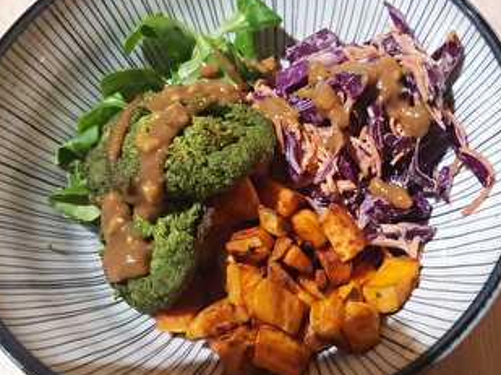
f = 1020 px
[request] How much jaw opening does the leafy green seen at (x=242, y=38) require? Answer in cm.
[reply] 2.4 cm
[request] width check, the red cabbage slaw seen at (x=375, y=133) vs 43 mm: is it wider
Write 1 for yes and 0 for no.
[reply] 1
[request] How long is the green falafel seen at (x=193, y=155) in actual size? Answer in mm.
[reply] 66 mm
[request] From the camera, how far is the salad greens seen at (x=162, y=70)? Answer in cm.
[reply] 41.6 cm
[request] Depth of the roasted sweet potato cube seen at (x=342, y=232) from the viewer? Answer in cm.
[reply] 35.9 cm
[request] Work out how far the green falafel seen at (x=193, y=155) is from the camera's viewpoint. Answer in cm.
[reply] 34.9 cm
